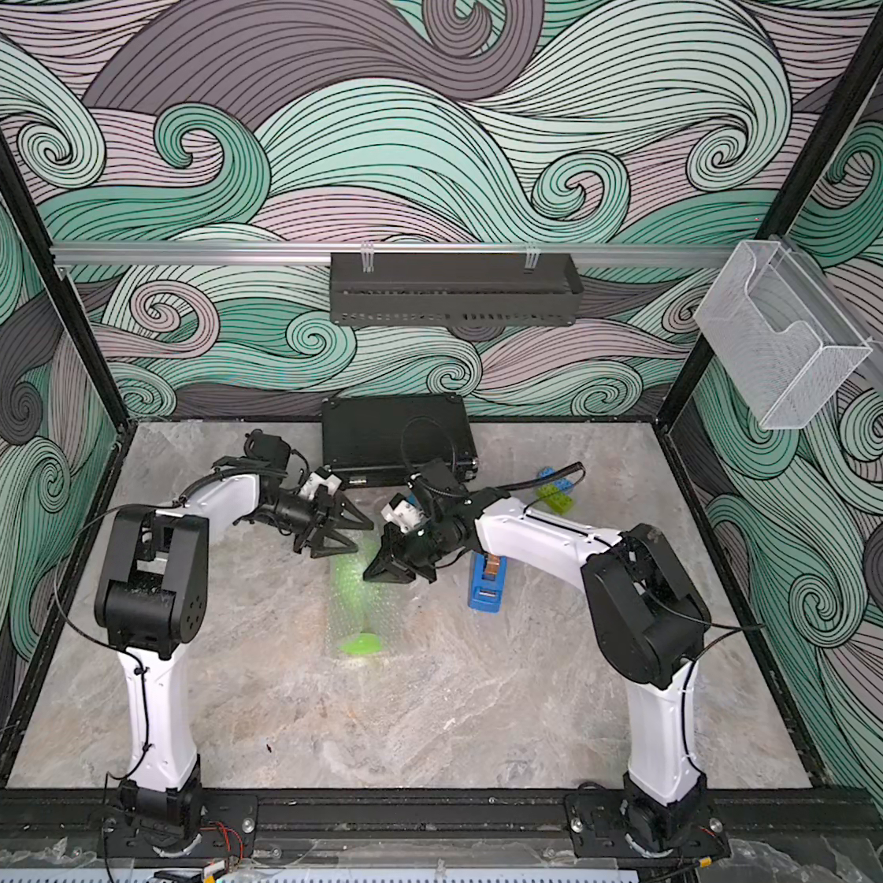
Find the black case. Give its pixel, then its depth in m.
(398, 447), 0.818 m
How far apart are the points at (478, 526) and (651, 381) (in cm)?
73.9
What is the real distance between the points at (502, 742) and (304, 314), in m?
0.801
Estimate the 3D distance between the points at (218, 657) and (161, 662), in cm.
35.3
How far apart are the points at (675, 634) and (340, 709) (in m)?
0.499
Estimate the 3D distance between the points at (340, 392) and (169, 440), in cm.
37.6
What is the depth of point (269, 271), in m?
1.028
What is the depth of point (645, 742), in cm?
61.7
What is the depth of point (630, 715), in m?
0.616
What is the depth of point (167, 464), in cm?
116.5
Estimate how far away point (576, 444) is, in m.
1.199
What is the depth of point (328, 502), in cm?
86.4
